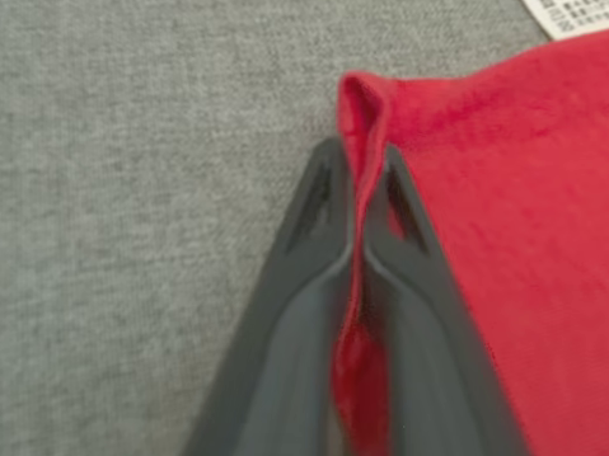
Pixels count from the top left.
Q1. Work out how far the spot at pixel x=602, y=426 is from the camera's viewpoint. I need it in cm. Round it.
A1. 8 cm.

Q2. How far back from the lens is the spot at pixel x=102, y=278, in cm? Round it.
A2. Maybe 9 cm.

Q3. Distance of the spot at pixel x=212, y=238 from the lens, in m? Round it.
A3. Approximately 0.09 m.

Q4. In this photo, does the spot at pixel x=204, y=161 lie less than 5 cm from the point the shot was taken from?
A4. No.

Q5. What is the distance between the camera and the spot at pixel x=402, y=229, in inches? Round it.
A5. About 3 in.

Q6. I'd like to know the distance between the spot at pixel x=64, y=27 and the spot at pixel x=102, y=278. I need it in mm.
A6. Estimated: 44 mm.

